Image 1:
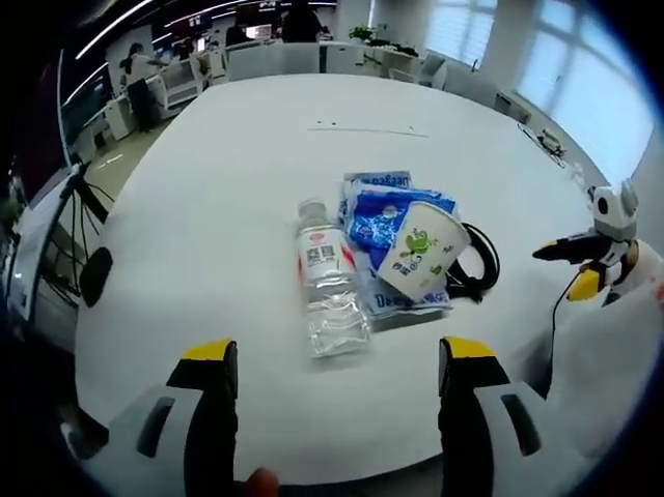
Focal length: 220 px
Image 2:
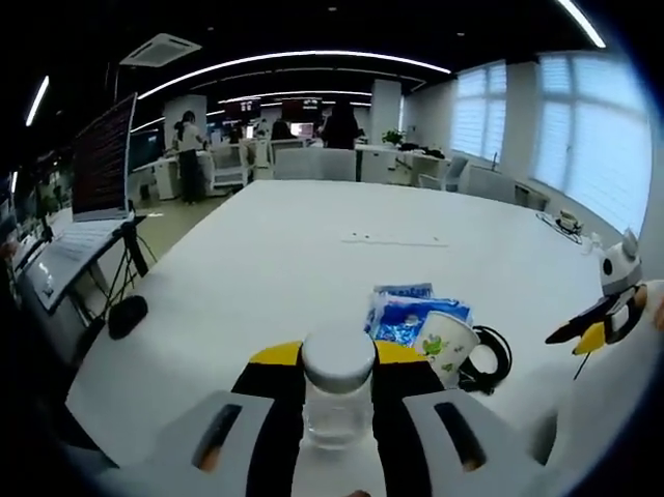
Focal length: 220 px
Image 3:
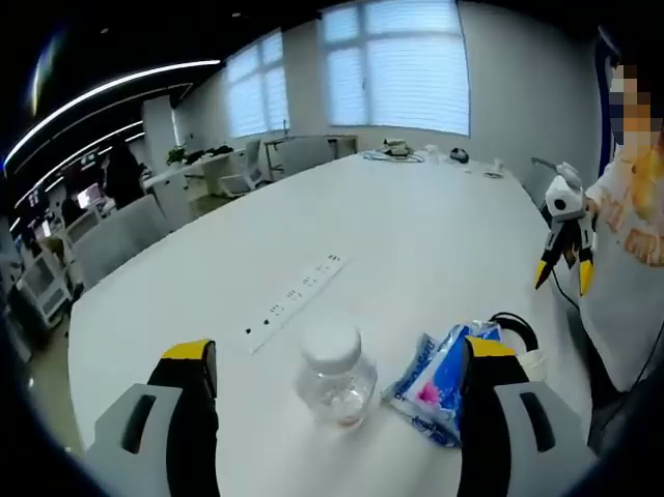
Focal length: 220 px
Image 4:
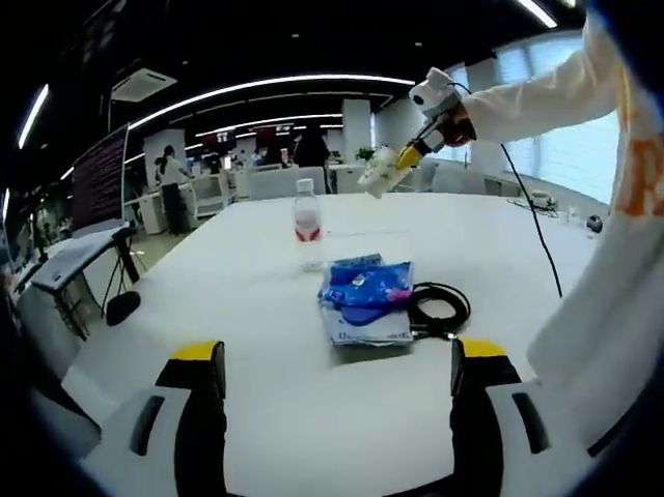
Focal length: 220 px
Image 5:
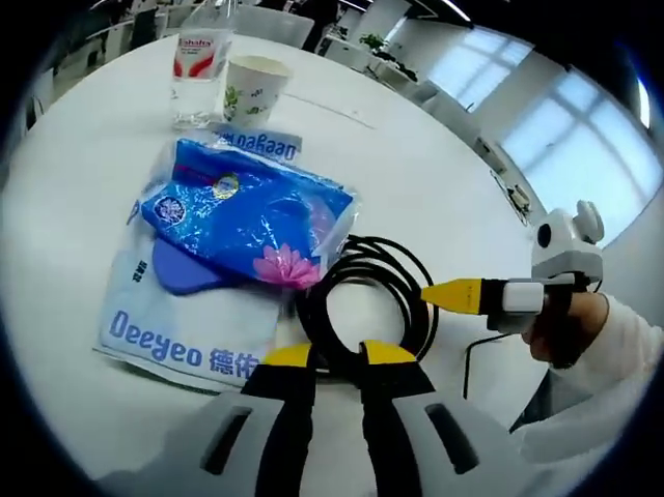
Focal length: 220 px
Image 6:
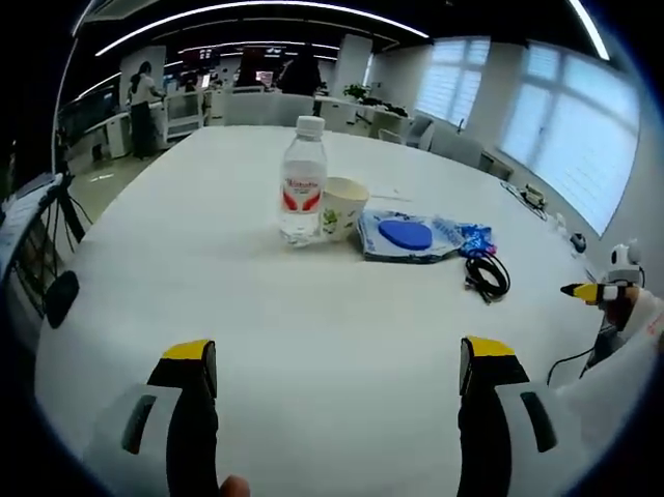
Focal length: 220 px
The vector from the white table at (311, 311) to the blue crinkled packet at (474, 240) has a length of 15 inches.
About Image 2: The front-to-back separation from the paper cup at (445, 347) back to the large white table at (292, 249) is 12 inches.
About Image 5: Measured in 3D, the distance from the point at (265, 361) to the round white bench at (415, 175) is 14 inches.
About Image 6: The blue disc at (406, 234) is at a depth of 15 inches.
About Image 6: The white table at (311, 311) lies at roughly 10 inches from the camera.
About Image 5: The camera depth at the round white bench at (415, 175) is 14 inches.
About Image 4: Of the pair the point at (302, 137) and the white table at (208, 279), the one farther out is the point at (302, 137).
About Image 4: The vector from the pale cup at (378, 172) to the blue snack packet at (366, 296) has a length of 8 inches.
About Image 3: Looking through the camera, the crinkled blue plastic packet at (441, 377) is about 8 inches away.
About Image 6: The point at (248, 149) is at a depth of 23 inches.
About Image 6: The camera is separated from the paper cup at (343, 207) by 11 inches.
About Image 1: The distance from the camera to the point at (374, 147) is 16 inches.
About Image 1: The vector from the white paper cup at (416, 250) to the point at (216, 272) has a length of 9 inches.
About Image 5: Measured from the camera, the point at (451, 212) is 14 inches away.
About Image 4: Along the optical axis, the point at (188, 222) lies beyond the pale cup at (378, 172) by 99 inches.
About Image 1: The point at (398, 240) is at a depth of 8 inches.
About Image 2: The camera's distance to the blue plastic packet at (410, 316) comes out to 11 inches.
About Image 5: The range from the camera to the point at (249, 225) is 5 inches.
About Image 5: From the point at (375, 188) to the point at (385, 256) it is 5 inches.
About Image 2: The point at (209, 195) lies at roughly 123 inches from the camera.
